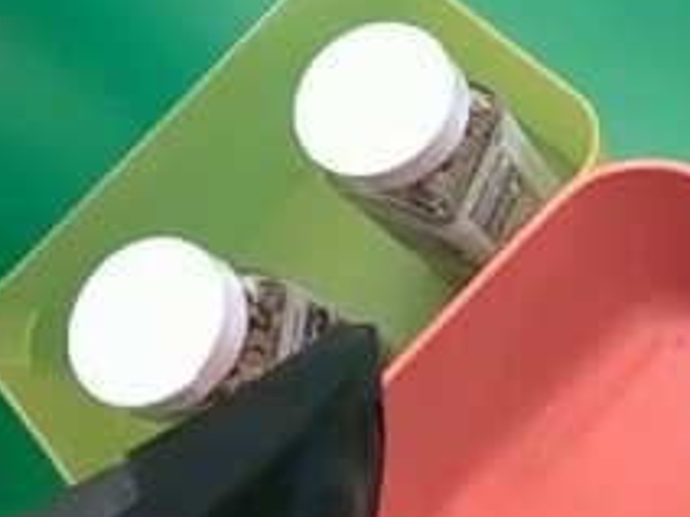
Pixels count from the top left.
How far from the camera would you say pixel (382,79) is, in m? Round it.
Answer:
0.29
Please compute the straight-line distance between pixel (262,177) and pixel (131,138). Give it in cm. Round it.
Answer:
9
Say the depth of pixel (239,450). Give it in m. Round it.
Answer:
0.08
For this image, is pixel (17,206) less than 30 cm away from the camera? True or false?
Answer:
false
